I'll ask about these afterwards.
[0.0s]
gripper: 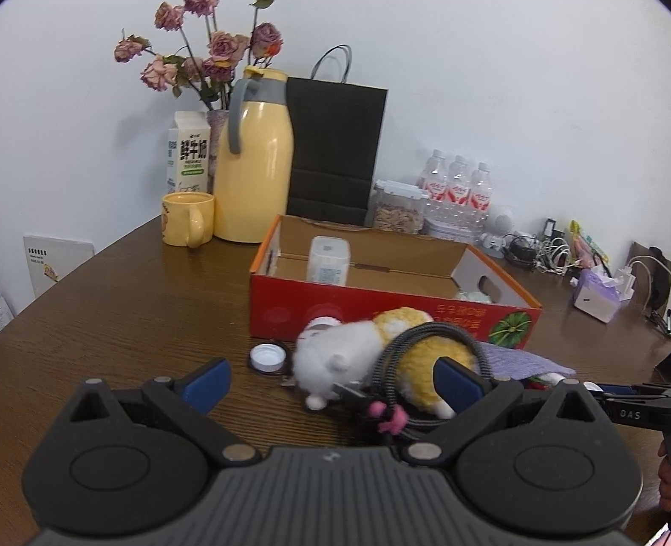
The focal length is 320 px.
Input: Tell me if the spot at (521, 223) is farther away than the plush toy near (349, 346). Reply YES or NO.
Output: YES
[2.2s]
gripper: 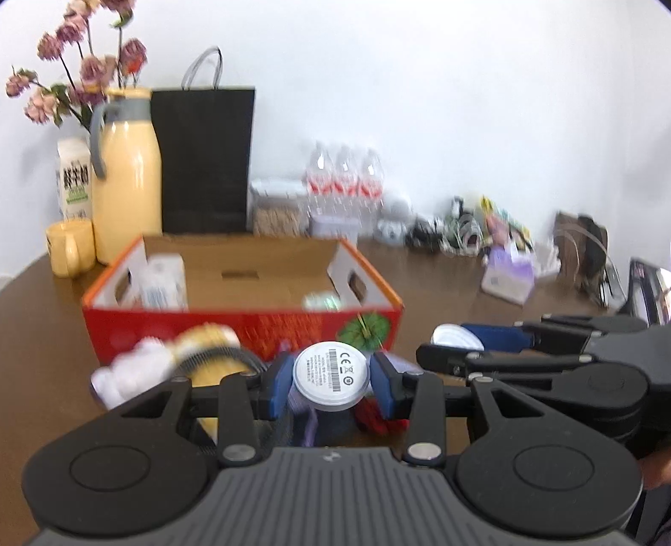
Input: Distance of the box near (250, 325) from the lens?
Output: About 284 millimetres.
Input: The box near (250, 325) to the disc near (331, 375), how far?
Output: Roughly 164 millimetres.
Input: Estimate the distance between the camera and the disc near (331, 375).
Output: Looks like 139 millimetres.
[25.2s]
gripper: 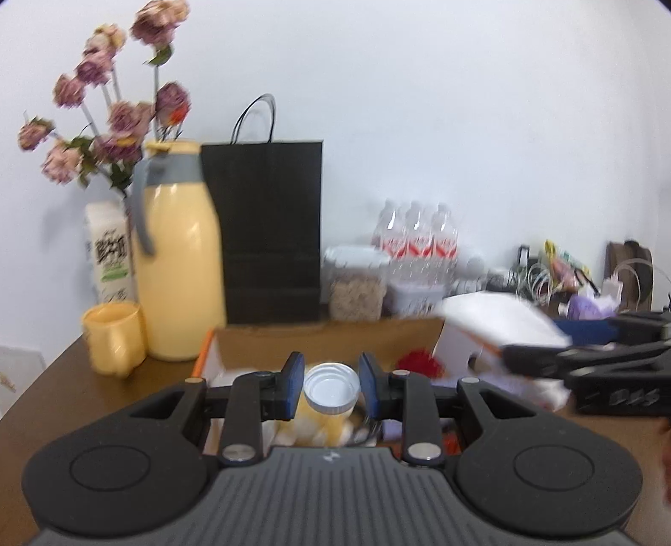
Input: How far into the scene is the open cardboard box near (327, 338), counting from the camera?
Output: Roughly 408 millimetres.
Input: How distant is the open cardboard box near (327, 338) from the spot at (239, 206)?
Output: approx 286 millimetres
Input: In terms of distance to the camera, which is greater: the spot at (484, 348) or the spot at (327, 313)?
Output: The more distant is the spot at (327, 313).
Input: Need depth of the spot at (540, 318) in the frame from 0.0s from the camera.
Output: About 461 millimetres from the camera.
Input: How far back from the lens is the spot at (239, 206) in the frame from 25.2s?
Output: Roughly 534 millimetres.
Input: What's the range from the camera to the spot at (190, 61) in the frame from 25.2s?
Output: Looks like 530 millimetres.
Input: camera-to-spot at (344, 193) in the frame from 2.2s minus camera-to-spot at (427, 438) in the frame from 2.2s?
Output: Roughly 668 millimetres farther from the camera.
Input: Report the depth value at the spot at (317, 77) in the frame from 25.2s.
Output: Roughly 592 millimetres from the viewpoint.
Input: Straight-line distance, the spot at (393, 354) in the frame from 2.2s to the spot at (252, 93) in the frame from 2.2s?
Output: roughly 533 millimetres
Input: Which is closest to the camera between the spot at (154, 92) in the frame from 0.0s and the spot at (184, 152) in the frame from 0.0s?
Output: The spot at (184, 152) in the frame from 0.0s is closer to the camera.
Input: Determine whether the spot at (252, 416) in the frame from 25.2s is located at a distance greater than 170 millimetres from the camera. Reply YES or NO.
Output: NO
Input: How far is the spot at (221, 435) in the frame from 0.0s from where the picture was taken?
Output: 64 millimetres.
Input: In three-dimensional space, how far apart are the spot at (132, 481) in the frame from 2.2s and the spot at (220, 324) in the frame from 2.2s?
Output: Straight line: 242 millimetres.
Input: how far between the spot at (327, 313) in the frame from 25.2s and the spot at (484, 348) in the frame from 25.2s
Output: They're about 333 millimetres apart.
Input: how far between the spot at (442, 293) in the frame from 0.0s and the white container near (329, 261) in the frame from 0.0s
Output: That's roughly 244 millimetres.
